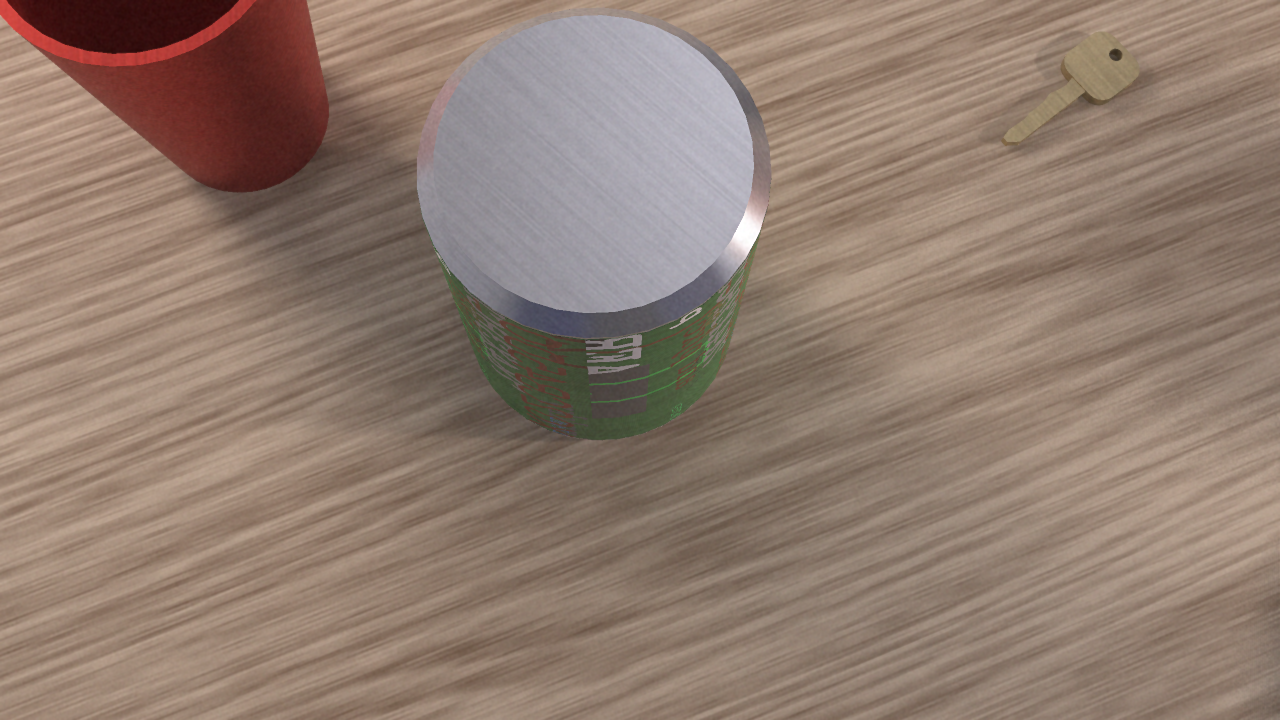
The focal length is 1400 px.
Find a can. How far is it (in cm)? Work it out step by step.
Location: (595, 215)
Edges: (446, 280), (769, 156)
Apparent size = sqrt((769 - 446)^2 + (280 - 156)^2) = 346 px
Real size: about 7.2 cm
Distance = focal length * real size / apparent size = 1400 * 7.2 / 346 = 29.1 cm
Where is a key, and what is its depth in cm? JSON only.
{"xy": [1083, 80], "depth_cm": 41.1}
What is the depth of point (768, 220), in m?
0.40
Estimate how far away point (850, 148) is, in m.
0.41
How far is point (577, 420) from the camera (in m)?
0.36
